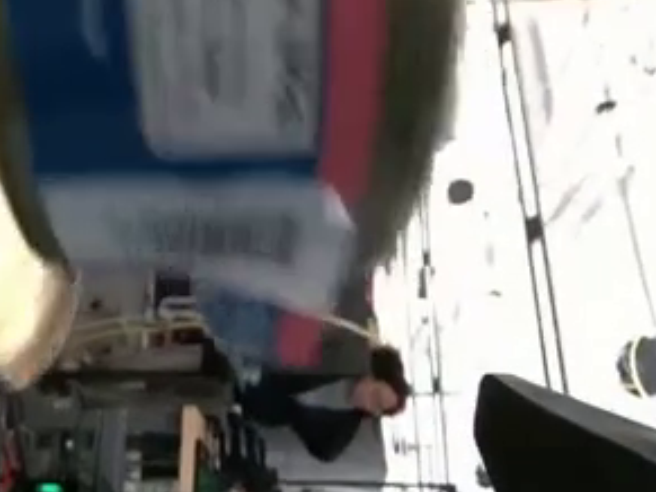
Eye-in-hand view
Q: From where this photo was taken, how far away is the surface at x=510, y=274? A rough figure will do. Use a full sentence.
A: The z-distance from the camera to the surface at x=510, y=274 is 3.8 m.
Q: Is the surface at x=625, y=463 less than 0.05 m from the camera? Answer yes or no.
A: no
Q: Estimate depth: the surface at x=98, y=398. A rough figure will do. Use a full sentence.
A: The picture puts the surface at x=98, y=398 at a depth of 2.9 m.
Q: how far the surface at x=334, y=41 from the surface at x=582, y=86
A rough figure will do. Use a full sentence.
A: The 3D distance between the surface at x=334, y=41 and the surface at x=582, y=86 comes to 3.9 m.
